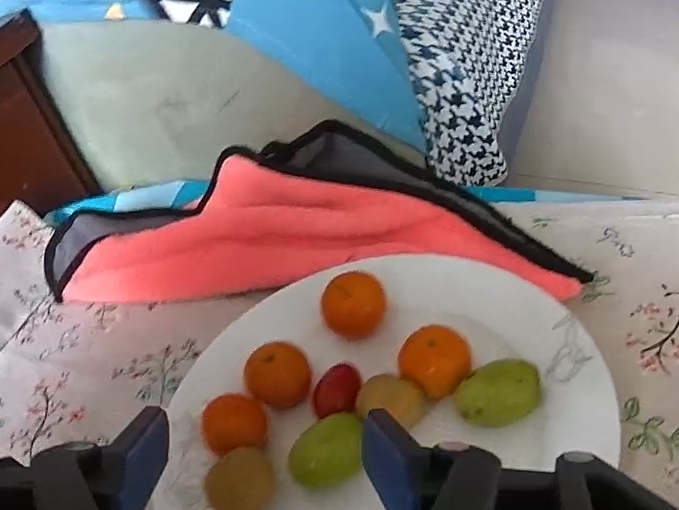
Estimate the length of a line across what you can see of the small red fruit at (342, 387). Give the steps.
True size ≈ 2.3 cm
Endpoints: (311, 395), (361, 384)
Size in pixels = √((361 - 311)² + (395 - 384)²) = 51 px
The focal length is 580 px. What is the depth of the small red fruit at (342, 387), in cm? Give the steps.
Depth = focal length × true size / size in pixels = 580 × 2.3 / 51 = 26.2 cm
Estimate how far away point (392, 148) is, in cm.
38.4
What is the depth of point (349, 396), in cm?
24.7
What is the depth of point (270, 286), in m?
0.342
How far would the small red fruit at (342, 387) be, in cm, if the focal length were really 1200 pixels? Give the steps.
Depth = focal length × true size / size in pixels = 1200 × 2.3 / 51 = 54.1 cm
